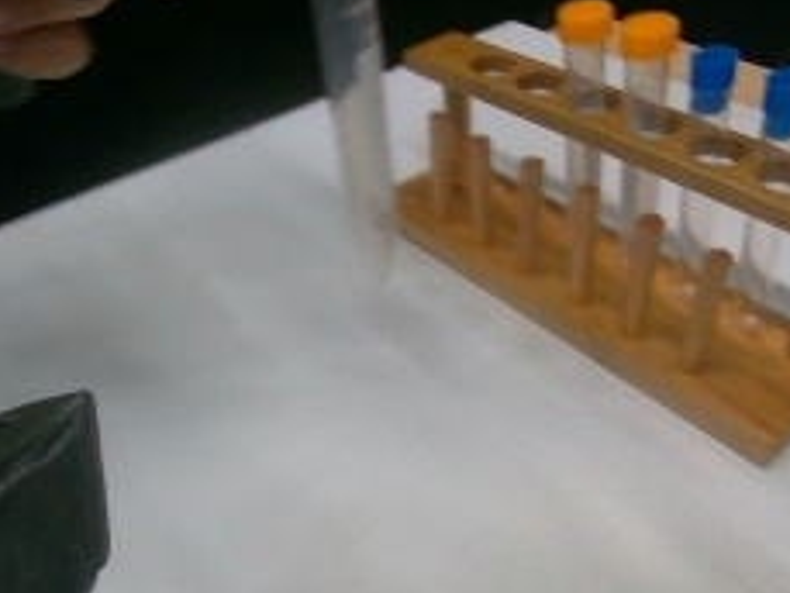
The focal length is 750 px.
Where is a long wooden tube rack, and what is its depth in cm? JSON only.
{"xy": [746, 377], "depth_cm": 29.9}
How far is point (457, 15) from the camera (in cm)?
140.5
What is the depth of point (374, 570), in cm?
26.9
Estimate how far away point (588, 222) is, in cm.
30.5
